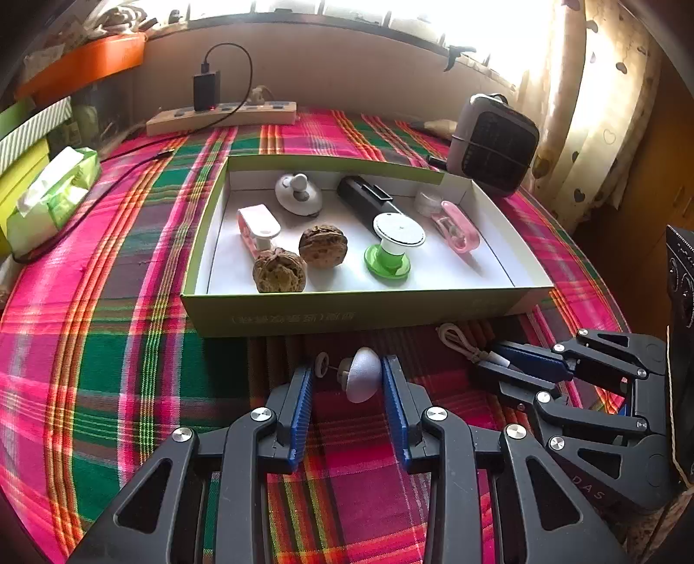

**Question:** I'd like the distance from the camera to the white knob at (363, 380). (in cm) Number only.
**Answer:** 10.9

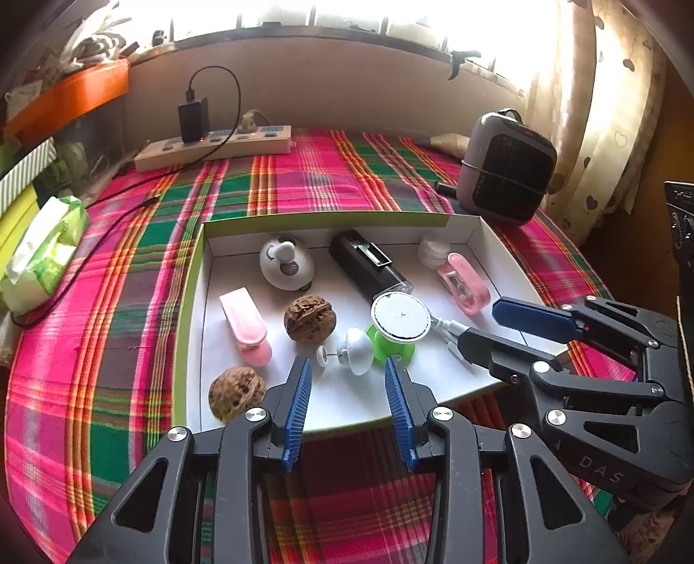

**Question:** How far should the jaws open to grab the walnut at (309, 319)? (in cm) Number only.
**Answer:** 3.0

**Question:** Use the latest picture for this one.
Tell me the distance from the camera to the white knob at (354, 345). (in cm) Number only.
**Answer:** 13.7

